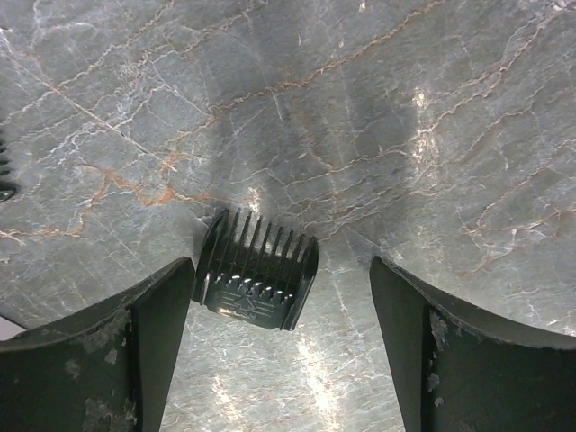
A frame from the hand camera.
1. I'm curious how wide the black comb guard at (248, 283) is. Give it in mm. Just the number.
48
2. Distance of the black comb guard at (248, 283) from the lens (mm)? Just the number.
147
